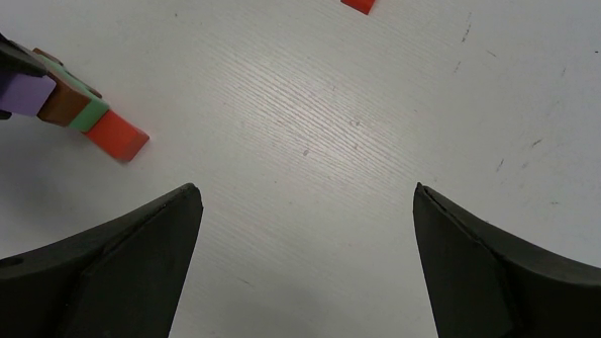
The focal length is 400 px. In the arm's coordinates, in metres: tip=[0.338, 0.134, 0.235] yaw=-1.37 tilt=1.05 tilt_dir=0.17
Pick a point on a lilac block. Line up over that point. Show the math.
Lilac block: at (25, 93)
Going straight down, the gripper lands at: (305, 206)
Offset right in the image ~ -0.188 m
Offset up in the image ~ 0.070 m
Image right, in the arm's axes = (cos(yaw), sin(yaw)) = (cos(-1.37), sin(-1.37)) = (0.199, -0.980)
Image up, in the arm's axes = (-sin(yaw), cos(yaw)) = (0.980, 0.199)
Move = offset right * image right + offset up * image up = -0.188 * (0.199, -0.980) + 0.070 * (0.980, 0.199) = (0.031, 0.198) m
Goal = tip + move = (0.338, 0.134) + (0.031, 0.198) = (0.369, 0.332) m
Length of the move = sqrt(0.031**2 + 0.198**2) = 0.200 m
Lined up before moving (within 0.02 m)? 0.200 >= 0.02, so no
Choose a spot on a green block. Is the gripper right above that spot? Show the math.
Green block: at (97, 107)
Going straight down, the gripper lands at: (305, 206)
Offset right in the image ~ -0.173 m
Offset up in the image ~ 0.078 m
Image right, in the arm's axes = (cos(yaw), sin(yaw)) = (cos(-1.37), sin(-1.37)) = (0.199, -0.980)
Image up, in the arm's axes = (-sin(yaw), cos(yaw)) = (0.980, 0.199)
Move = offset right * image right + offset up * image up = -0.173 * (0.199, -0.980) + 0.078 * (0.980, 0.199) = (0.042, 0.185) m
Goal = tip + move = (0.338, 0.134) + (0.042, 0.185) = (0.380, 0.319) m
Length of the move = sqrt(0.042**2 + 0.185**2) = 0.190 m
Lined up (within 0.02 m)? 0.190 >= 0.02, so no
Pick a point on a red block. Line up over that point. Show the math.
Red block: at (113, 134)
Going straight down, the gripper lands at: (305, 206)
Offset right in the image ~ -0.166 m
Offset up in the image ~ 0.059 m
Image right, in the arm's axes = (cos(yaw), sin(yaw)) = (cos(-1.37), sin(-1.37)) = (0.199, -0.980)
Image up, in the arm's axes = (-sin(yaw), cos(yaw)) = (0.980, 0.199)
Move = offset right * image right + offset up * image up = -0.166 * (0.199, -0.980) + 0.059 * (0.980, 0.199) = (0.025, 0.174) m
Goal = tip + move = (0.338, 0.134) + (0.025, 0.174) = (0.363, 0.308) m
Length of the move = sqrt(0.025**2 + 0.174**2) = 0.176 m
Lined up before moving (within 0.02 m)? 0.176 >= 0.02, so no
